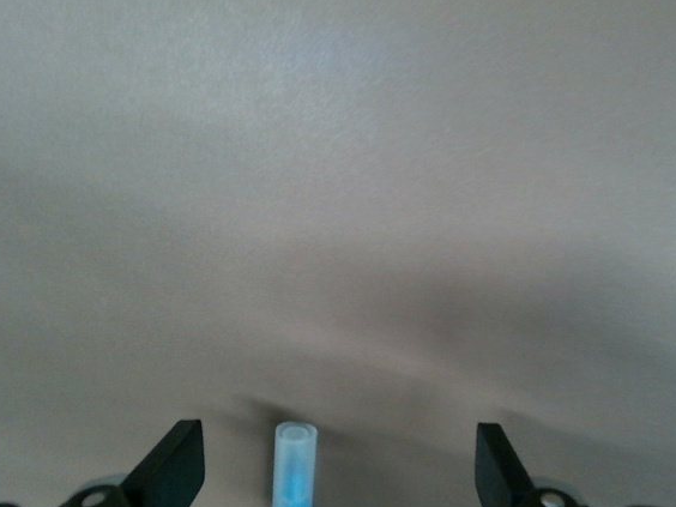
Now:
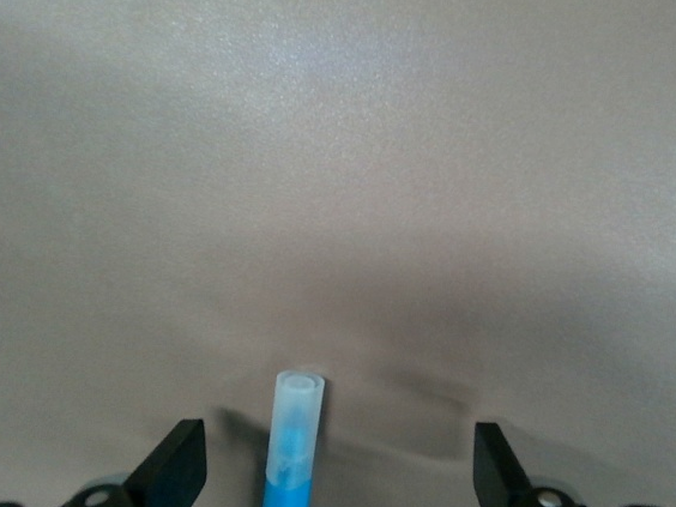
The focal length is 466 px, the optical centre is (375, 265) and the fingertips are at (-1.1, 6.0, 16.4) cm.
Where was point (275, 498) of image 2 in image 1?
out of view
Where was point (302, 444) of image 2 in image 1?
[301, 487]
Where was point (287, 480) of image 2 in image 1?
out of view
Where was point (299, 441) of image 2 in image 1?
[298, 485]
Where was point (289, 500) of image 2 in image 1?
out of view
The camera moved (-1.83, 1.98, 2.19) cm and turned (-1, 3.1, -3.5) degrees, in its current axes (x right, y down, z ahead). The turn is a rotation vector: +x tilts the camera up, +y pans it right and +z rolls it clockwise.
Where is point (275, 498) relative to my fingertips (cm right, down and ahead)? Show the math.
Match in image 1: out of view, so can't triangulate
Depth by eye: about 15.2 cm
Right of the camera = (x - centre x) * depth / focal length = (275 - 375) * 15.2 / 466 = -3.3 cm
Down from the camera = (y - centre y) * depth / focal length = (498 - 265) * 15.2 / 466 = 7.6 cm
Offset = (right, down, depth) - fingertips = (-3.3, 7.6, 15.2) - (-1.1, 6.0, 16.4) = (-2.2, 1.6, -1.2) cm
Is that point where the fingertips would close? maybe
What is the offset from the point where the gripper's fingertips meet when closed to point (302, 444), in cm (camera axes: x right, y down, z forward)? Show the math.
Match in image 1: (301, 487)
Lens distortion: small
Without the rotation = (301, 487) rotated by (1, -3.1, 3.5) degrees = (262, 474)
Disparity in x = 262 - 302 = -40 px
Pixels from centre = 262 - 375 = -113 px
Depth = (focal length * move right - pixels from centre * move ahead) / disparity = (466 * (-1.83) - (-113) * 2.19) / (-40) = (-852.78 - (-247.47)) / (-40) = -605.31 / (-40) = 15.1 cm
Right of the camera = (x - centre x) * depth / focal length = (302 - 375) * 15.1 / 466 = -2.4 cm
Down from the camera = (y - centre y) * depth / focal length = (444 - 265) * 15.1 / 466 = 5.8 cm
Offset = (right, down, depth) - fingertips = (-2.4, 5.8, 15.1) - (-1.1, 6.0, 16.4) = (-1.3, -0.2, -1.3) cm
Is that point where the fingertips would close? yes
